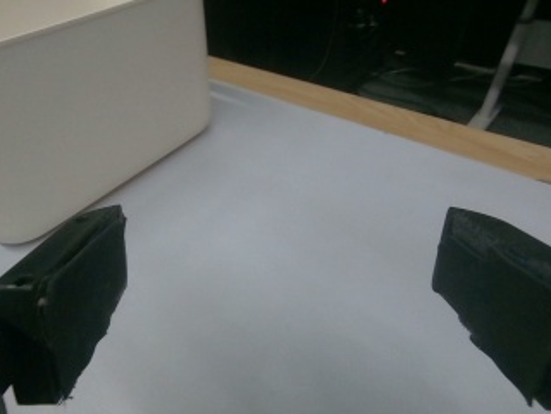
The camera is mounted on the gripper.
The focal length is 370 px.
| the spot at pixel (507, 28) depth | 1634 millimeters. |
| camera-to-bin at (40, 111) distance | 231 millimeters. |
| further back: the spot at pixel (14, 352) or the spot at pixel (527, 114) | The spot at pixel (527, 114). |
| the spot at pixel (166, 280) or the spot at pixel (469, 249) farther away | The spot at pixel (166, 280). |
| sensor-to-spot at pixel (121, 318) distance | 238 millimeters. |
